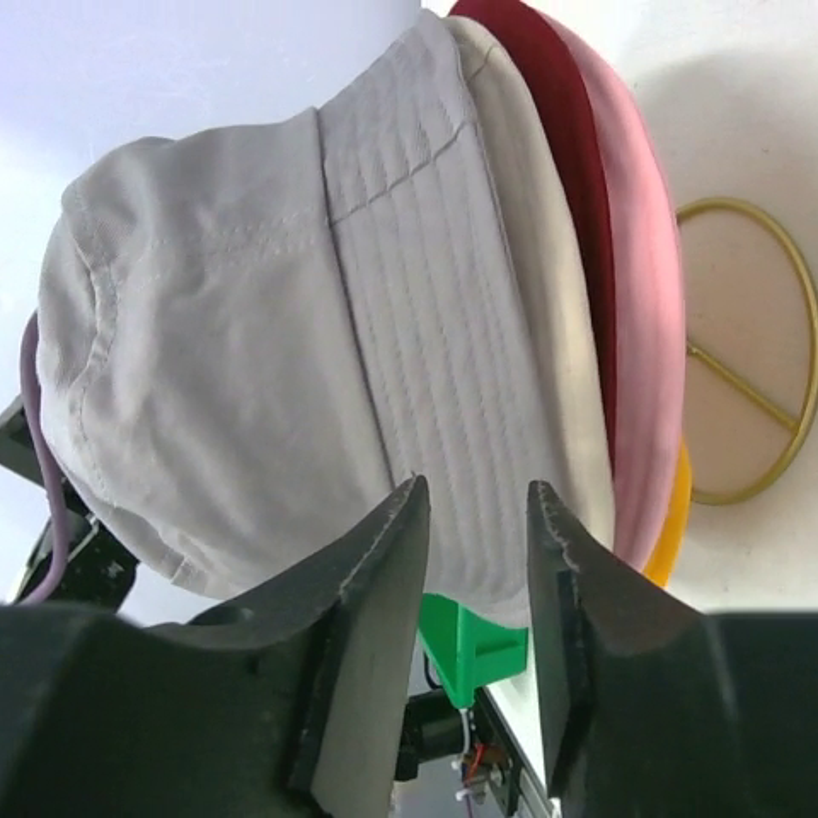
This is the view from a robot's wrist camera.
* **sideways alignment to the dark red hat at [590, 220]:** Right 2.9 cm.
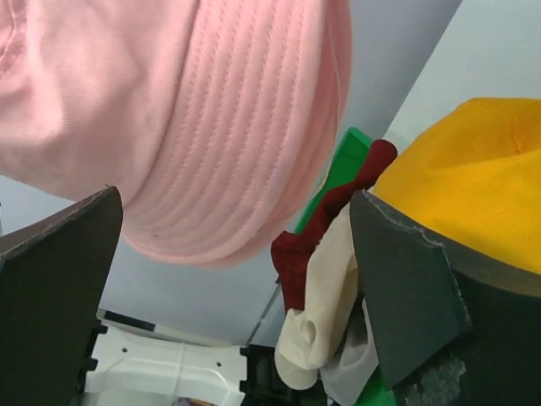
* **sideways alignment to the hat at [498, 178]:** Right 11.0 cm.
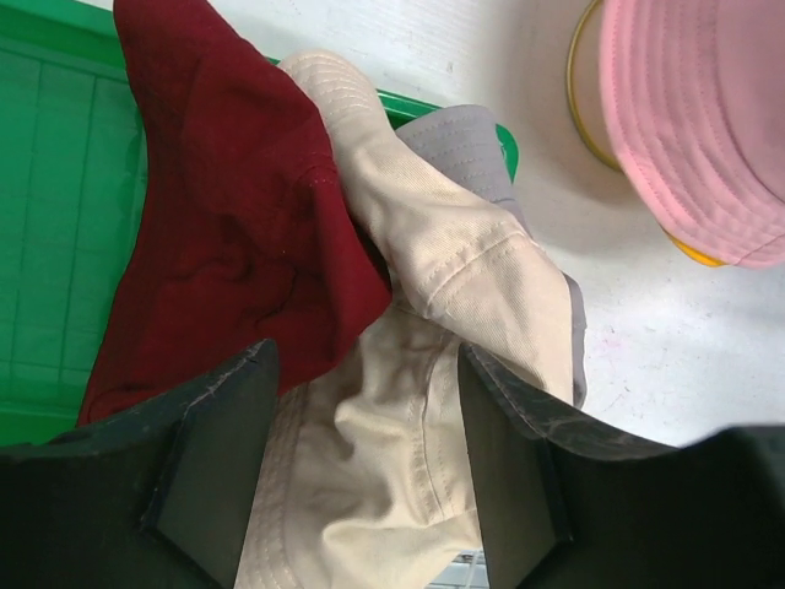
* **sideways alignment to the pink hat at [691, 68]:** Right 14.5 cm.
